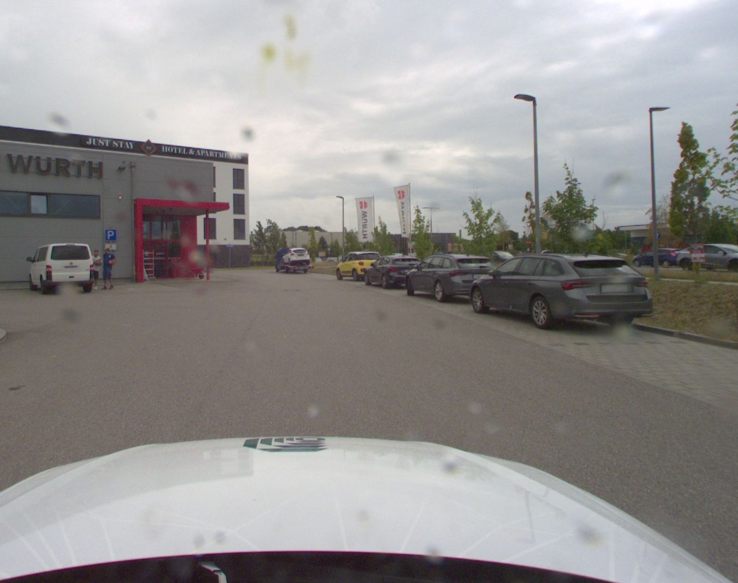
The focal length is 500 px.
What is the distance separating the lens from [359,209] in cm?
4467

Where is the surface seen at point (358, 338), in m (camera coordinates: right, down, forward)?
(-0.27, 0.80, 9.00)

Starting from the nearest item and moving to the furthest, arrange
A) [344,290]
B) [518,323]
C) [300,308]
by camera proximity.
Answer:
[518,323] < [300,308] < [344,290]

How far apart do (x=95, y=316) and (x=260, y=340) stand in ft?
19.1

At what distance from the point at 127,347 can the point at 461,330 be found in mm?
6207

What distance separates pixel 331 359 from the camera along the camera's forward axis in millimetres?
7169

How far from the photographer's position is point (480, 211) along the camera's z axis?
27.3 meters

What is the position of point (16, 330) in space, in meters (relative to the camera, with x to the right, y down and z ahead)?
(-7.25, 0.85, 9.23)

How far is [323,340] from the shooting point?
8.65 m

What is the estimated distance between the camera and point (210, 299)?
16118mm

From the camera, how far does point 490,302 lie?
41.1 ft

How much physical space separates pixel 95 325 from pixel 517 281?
915 cm

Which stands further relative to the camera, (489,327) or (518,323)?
(518,323)

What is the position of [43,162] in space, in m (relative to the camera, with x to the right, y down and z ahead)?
(-15.64, -6.02, 21.18)

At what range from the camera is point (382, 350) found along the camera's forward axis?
792 centimetres

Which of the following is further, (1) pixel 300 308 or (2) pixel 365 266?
(2) pixel 365 266

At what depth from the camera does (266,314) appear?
40.2 ft

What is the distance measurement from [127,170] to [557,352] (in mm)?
23184

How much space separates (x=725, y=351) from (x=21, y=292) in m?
22.3

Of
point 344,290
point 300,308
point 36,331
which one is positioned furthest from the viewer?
point 344,290

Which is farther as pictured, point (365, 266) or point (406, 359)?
point (365, 266)

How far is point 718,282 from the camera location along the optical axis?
20.6 metres

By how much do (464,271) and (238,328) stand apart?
300 inches
